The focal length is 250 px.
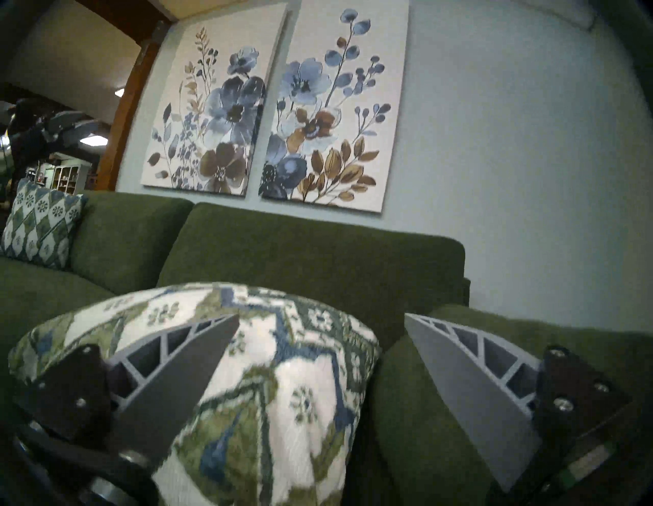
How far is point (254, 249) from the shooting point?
796 mm

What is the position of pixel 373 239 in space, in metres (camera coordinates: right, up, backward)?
(0.154, 0.031, -0.753)

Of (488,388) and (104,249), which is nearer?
(488,388)

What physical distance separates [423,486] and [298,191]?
1133 millimetres

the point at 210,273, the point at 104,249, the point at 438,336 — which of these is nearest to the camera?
the point at 438,336

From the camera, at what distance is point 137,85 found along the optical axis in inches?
60.39

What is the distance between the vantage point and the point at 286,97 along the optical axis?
1.206 meters

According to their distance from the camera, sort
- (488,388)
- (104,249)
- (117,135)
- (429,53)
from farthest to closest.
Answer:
(117,135)
(429,53)
(104,249)
(488,388)

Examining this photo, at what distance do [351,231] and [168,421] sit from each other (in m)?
0.735

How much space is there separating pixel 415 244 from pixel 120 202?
124.6cm

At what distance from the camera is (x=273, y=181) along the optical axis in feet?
3.978

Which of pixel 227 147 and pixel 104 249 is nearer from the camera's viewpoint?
pixel 104 249

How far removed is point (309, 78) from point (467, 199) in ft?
3.153

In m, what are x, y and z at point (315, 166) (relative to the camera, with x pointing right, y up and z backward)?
(-0.034, 0.391, -1.157)

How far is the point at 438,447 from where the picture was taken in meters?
0.200

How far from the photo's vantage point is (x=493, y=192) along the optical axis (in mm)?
983

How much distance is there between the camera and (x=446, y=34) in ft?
3.393

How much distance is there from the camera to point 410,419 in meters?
0.266

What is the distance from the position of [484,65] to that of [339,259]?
1.187 meters

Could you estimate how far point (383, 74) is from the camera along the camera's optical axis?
107.8 centimetres

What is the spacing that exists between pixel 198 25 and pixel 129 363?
7.363 ft

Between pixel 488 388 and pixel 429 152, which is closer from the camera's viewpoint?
pixel 488 388

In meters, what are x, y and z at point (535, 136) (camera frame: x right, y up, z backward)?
(0.949, 0.501, -0.932)
